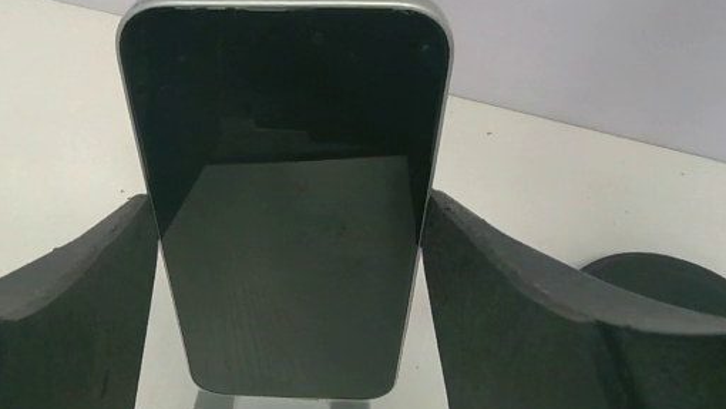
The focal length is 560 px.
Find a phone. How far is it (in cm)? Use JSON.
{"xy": [286, 107], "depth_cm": 12.1}
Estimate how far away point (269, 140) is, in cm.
12.7
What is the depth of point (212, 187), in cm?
13.7
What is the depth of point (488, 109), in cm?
31.8
